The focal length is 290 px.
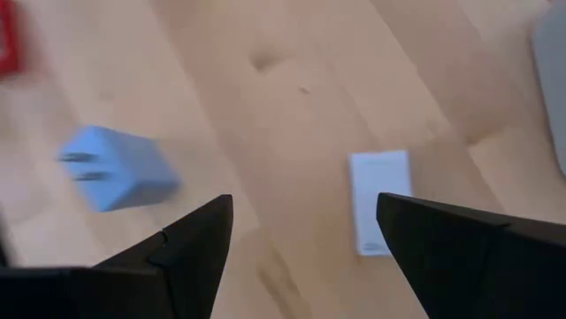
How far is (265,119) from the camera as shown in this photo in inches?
8.04

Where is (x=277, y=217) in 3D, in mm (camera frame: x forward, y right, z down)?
(198, -3, 40)

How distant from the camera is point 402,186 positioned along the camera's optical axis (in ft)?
0.57

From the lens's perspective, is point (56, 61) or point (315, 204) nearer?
point (315, 204)

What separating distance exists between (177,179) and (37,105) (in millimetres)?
136

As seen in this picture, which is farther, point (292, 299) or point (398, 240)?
point (292, 299)

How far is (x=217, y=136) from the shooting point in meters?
0.21

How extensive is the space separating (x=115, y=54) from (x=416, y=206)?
240mm

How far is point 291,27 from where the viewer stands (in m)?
0.21

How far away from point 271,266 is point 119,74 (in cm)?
18.4

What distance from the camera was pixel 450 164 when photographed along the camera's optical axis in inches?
7.33

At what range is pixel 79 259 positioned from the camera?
0.21 meters

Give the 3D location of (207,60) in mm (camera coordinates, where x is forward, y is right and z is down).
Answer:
(213, -55, -73)

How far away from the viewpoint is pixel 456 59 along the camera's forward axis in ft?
0.63

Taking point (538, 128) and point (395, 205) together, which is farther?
point (538, 128)

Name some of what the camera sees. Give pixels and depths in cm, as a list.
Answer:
- light blue block (115,180): 15.5 cm

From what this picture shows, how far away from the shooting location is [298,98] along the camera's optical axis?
0.664 ft

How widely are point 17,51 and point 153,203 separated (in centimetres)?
17.1
